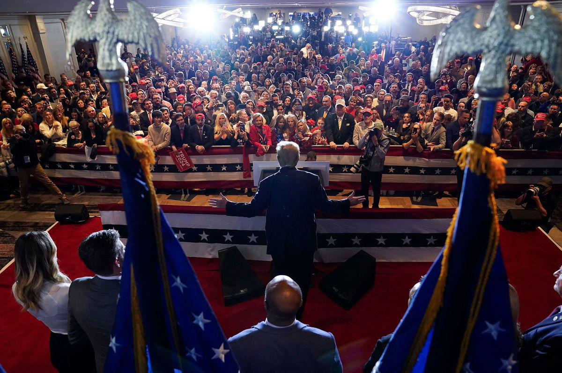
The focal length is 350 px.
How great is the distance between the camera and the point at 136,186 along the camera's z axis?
164 cm

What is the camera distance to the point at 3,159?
741cm

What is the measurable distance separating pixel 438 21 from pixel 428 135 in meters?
8.15

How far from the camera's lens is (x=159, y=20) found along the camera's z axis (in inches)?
500

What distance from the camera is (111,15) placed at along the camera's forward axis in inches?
58.1

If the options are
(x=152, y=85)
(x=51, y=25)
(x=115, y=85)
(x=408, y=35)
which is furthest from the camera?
(x=408, y=35)

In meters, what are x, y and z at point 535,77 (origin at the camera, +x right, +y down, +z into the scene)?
(7.06, -3.03, 9.74)

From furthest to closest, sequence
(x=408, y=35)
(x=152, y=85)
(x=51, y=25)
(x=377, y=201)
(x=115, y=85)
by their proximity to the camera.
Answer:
1. (x=408, y=35)
2. (x=51, y=25)
3. (x=152, y=85)
4. (x=377, y=201)
5. (x=115, y=85)

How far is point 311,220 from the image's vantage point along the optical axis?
3.41 meters

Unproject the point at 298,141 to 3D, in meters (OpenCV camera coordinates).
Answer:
(0.34, -0.90, 7.02)

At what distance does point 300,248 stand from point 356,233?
151 centimetres

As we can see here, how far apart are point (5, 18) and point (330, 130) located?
1643cm

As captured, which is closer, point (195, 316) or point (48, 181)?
point (195, 316)

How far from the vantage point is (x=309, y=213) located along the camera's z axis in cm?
338

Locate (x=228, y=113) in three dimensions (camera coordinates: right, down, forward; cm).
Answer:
(-125, -174, 841)

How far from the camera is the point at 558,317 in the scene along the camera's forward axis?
2.22 meters

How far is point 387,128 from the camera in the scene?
7.96m

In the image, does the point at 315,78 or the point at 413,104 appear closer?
the point at 413,104

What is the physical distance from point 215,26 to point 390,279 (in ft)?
89.9

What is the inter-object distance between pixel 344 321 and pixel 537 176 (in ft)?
18.5

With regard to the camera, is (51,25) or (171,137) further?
(51,25)

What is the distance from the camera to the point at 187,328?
1.83 m

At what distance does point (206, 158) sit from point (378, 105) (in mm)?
4376
